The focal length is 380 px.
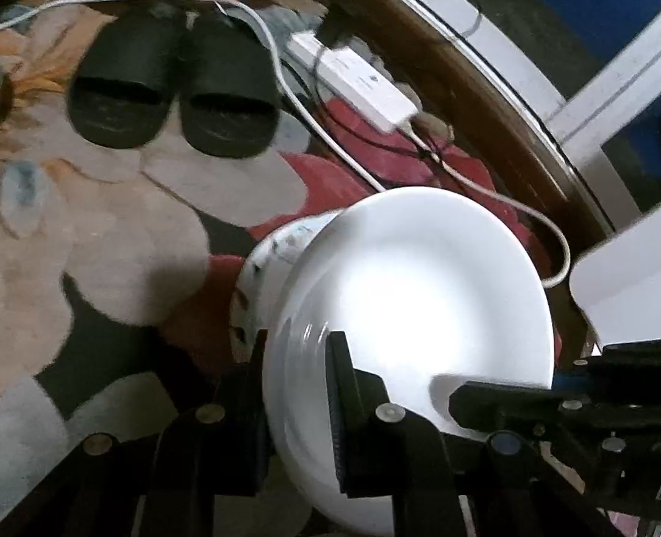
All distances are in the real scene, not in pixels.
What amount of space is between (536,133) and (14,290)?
667 mm

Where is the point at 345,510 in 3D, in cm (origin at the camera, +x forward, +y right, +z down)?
(9.5, 0.5, 7.2)

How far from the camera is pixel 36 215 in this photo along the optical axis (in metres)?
0.21

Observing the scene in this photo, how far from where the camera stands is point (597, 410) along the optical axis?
0.09 meters

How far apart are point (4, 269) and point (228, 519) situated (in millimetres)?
225

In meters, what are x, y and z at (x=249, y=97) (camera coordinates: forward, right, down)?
(0.310, -0.072, -0.155)

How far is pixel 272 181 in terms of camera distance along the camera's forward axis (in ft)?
1.09

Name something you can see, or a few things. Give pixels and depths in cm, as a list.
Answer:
- white power strip (358, 79): 43.9 cm
- flowered dish (274, 256): 23.6 cm
- plain white plate (419, 305): 14.8 cm

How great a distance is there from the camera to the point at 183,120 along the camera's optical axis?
0.30 metres

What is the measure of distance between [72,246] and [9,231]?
0.178ft

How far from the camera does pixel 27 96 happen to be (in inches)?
9.34

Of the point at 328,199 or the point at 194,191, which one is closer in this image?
the point at 194,191

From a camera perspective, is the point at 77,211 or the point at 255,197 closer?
the point at 77,211

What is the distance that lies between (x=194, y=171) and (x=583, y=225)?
0.56 metres

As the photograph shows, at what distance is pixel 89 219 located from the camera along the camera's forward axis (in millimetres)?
234

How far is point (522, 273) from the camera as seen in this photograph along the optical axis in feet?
0.42

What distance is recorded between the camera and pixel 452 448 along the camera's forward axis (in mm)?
76

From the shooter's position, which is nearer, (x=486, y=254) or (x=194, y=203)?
(x=486, y=254)
